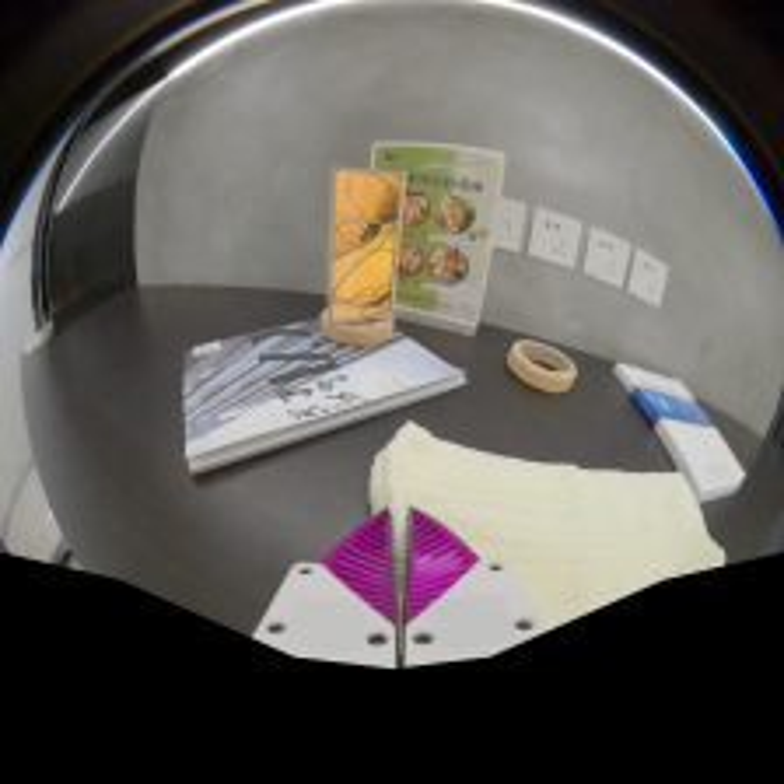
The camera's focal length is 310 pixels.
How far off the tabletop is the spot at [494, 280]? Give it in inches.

3.4

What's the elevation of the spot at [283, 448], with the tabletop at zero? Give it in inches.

0.0

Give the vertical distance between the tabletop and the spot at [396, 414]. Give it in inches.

0.0

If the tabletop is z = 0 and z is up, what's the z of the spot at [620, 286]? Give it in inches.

5.8

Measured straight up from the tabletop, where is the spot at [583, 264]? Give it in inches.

6.3

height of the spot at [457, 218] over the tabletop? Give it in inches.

7.2

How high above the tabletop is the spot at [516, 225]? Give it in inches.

7.6

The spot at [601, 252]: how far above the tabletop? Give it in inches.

7.7

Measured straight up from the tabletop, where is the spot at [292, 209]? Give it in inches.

7.1

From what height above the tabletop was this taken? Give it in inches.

7.4

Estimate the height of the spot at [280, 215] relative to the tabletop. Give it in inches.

6.6

